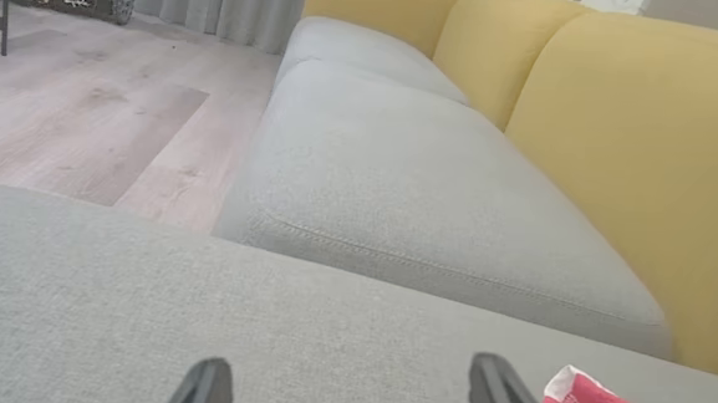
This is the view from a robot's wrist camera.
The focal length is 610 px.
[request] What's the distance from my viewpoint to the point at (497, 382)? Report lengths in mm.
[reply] Roughly 92 mm from the viewpoint.
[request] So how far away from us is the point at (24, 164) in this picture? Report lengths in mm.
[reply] Estimated at 1363 mm.
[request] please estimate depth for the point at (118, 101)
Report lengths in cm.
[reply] The point at (118, 101) sits about 200.5 cm away.
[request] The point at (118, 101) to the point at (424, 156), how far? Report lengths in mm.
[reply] I get 1387 mm.
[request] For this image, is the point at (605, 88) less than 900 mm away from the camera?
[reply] no
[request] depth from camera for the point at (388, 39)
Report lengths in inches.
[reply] 104.0 in, roughly.
